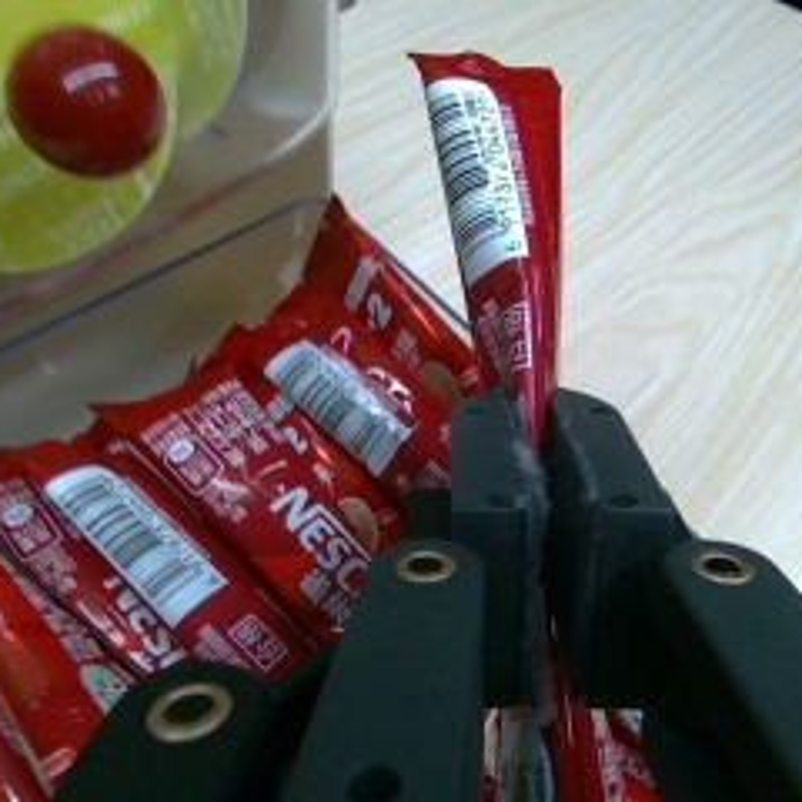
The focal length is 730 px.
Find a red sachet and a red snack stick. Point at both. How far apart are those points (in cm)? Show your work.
Red sachet: at (202, 429), depth ≈ 14.7 cm
Red snack stick: at (352, 272), depth ≈ 16.5 cm
Gap in the image plane ≈ 4.5 cm
Depth gap = 16.5 - 14.7 = 1.8 cm
Distance = √(gap in the image plane² + depth gap²) = √(4.5² + 1.8²) = 4.8 cm
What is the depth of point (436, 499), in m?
0.090
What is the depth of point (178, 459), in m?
0.142
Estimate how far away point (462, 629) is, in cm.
6.2
